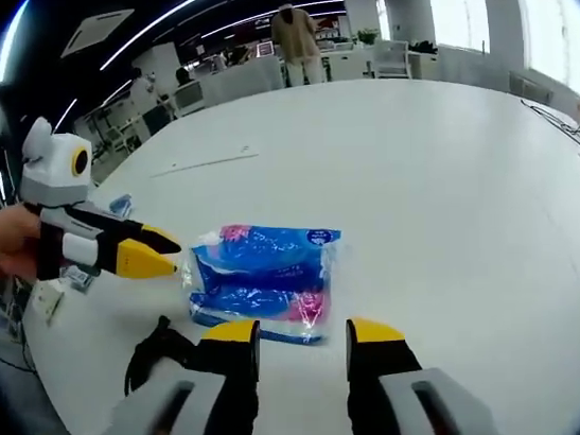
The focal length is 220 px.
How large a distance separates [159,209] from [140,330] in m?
0.23

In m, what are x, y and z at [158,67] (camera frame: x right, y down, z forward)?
(-2.784, -3.141, 3.291)

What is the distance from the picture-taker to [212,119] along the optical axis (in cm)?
72.8

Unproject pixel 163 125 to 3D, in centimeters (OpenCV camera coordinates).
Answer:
(-218.8, -158.3, 319.2)

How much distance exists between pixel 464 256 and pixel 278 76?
42.61 inches

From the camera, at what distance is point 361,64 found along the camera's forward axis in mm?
2311

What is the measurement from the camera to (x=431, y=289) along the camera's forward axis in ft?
0.50

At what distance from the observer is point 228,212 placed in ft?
0.95

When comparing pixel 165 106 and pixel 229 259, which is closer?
pixel 229 259

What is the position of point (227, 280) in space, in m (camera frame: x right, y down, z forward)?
(-0.056, 0.056, 0.188)

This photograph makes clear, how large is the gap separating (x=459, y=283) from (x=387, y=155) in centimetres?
21.8

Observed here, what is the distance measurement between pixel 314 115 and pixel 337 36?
4.77m

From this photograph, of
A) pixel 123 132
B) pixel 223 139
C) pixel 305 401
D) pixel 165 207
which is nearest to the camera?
pixel 305 401

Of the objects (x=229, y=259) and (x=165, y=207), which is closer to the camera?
(x=229, y=259)

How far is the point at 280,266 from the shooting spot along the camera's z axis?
17.1cm

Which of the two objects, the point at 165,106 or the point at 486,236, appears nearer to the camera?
the point at 486,236

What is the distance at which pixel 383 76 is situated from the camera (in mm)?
2333

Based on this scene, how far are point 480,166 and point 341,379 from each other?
33.7 centimetres

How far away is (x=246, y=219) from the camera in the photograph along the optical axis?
271 millimetres

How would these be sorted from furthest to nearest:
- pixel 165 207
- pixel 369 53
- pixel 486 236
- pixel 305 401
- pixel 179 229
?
pixel 369 53 > pixel 165 207 > pixel 179 229 > pixel 486 236 > pixel 305 401

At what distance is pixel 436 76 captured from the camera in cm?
203.2

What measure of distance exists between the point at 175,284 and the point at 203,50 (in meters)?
3.66

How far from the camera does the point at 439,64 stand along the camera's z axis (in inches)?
74.67
